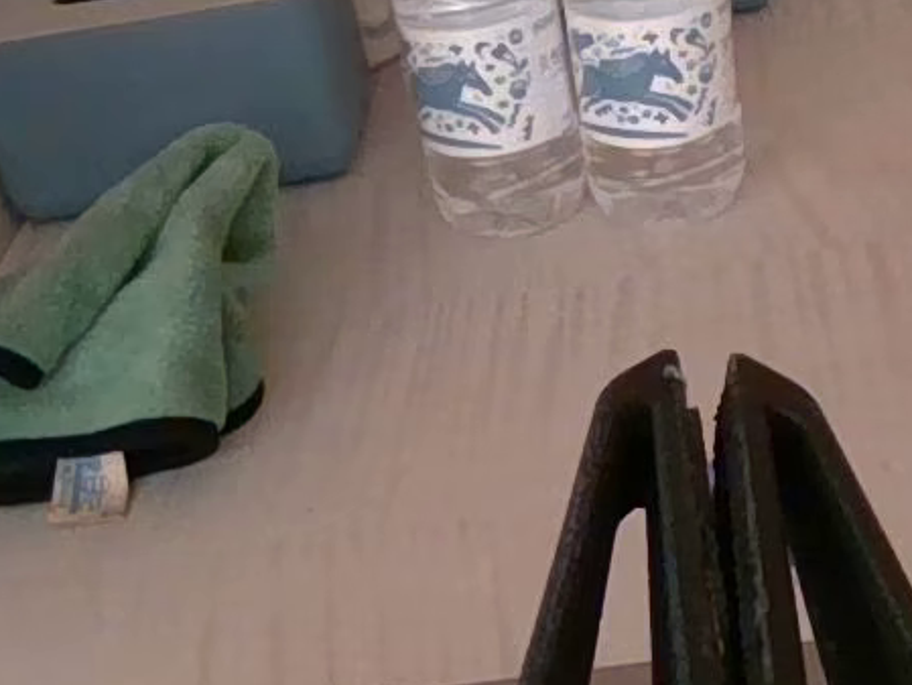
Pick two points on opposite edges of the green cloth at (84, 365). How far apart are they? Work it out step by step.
Physical size ≈ 8.0 cm
Edges: (14, 275), (165, 467)
Size in pixels = √((165 − 14)² + (467 − 275)²) = 244 px
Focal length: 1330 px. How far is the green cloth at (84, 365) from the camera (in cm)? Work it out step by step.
Depth = focal length × physical size ÷ size in pixels = 1330 × 8.0 ÷ 244 = 43.6 cm
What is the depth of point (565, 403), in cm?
45.4
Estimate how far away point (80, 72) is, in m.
0.56
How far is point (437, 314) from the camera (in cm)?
50.9
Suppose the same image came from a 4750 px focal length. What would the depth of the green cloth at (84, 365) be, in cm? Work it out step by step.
Depth = focal length × physical size ÷ size in pixels = 4750 × 8.0 ÷ 244 = 155.7 cm
